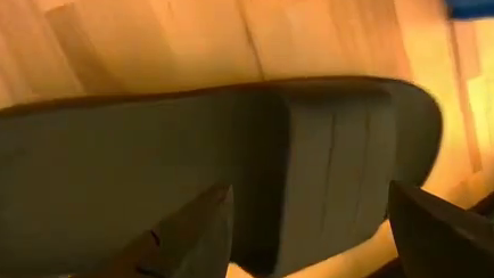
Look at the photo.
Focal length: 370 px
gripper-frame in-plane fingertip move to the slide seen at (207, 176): Left: 2 inches; down: 1 inch.
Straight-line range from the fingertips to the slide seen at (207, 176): 3 inches.
